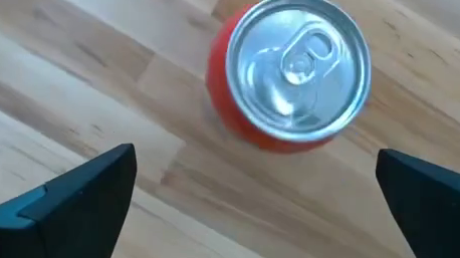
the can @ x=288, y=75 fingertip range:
1.3 in.
